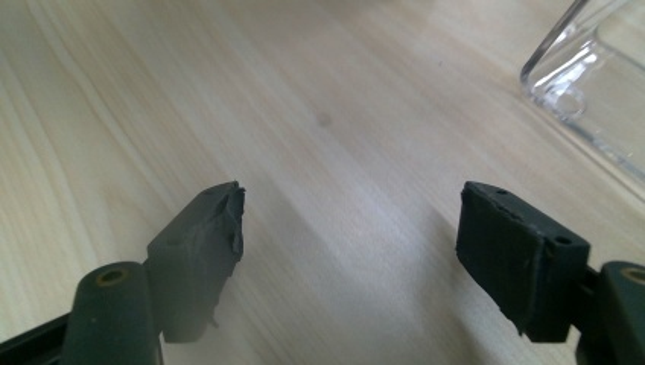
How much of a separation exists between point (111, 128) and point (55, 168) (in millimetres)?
25

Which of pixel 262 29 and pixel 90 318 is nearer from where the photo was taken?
pixel 90 318

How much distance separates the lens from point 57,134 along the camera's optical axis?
0.13 metres

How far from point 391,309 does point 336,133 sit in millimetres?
66

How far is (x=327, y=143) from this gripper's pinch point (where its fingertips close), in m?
0.03

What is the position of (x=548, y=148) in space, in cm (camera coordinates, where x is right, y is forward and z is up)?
(8.6, 12.5, 1.3)

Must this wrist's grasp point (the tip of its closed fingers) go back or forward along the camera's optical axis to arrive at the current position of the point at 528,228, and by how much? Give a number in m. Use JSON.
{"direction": "back", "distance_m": 0.044}

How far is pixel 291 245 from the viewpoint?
0.366 ft

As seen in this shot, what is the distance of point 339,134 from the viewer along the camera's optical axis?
128 millimetres

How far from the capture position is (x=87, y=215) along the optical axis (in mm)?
117

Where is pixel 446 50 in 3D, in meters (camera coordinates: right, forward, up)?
(0.055, 0.144, 0.058)

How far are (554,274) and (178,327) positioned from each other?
7.3cm

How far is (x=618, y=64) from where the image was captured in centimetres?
14.0

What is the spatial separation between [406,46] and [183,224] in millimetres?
123

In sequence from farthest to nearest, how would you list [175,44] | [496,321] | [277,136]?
[175,44] → [277,136] → [496,321]

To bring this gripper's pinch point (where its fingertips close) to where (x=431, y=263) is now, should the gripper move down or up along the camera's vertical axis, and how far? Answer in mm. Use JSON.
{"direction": "down", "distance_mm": 20}

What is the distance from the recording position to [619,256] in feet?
0.36

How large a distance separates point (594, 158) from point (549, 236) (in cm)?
8.4

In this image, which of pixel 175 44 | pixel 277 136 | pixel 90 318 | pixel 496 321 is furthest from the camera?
pixel 175 44

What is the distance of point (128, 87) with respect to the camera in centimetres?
14.0

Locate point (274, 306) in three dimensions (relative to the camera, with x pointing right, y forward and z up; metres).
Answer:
(-0.015, 0.104, -0.039)

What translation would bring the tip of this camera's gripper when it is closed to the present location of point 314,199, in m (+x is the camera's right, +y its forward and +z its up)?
(-0.012, 0.006, 0.000)

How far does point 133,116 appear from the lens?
13.4 cm

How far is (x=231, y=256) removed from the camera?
0.279ft

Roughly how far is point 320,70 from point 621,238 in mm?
126

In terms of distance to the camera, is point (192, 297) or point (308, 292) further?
point (308, 292)

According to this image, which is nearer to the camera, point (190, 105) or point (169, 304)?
point (169, 304)
